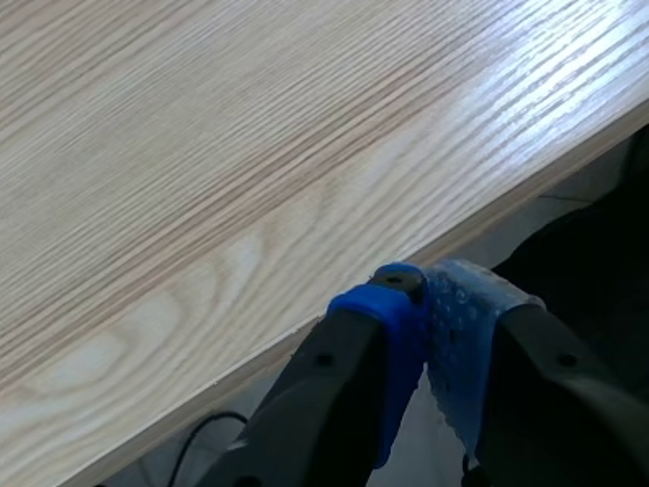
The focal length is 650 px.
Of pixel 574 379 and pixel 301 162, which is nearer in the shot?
pixel 574 379

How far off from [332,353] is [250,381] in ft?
0.332

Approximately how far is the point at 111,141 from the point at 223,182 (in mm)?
49

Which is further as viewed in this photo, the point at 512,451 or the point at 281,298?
the point at 281,298

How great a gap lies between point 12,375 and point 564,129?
18.4cm

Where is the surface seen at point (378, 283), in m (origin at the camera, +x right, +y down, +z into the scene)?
(0.010, 0.007, 0.115)

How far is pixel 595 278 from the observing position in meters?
0.377

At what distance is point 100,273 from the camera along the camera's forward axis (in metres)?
0.211

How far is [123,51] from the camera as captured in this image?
0.789 ft

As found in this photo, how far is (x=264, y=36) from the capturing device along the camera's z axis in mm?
221

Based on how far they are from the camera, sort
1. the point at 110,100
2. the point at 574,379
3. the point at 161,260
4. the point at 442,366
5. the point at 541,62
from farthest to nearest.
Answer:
the point at 110,100 → the point at 161,260 → the point at 541,62 → the point at 442,366 → the point at 574,379

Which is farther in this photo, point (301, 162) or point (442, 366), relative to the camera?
point (301, 162)

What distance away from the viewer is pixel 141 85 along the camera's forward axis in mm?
232

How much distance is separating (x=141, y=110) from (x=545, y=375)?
7.25 inches

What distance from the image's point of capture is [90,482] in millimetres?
194

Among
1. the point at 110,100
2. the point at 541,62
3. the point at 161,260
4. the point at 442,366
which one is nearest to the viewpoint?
the point at 442,366

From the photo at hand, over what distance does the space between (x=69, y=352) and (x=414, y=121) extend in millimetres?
127

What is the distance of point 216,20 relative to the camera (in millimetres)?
231

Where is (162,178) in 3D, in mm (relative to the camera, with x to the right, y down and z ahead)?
(-52, -21, 215)

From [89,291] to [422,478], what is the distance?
2.305ft

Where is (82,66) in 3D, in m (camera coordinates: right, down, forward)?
(-0.088, -0.065, 0.245)

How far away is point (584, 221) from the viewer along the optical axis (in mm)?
391

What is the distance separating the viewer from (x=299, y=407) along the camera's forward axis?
7.8 centimetres
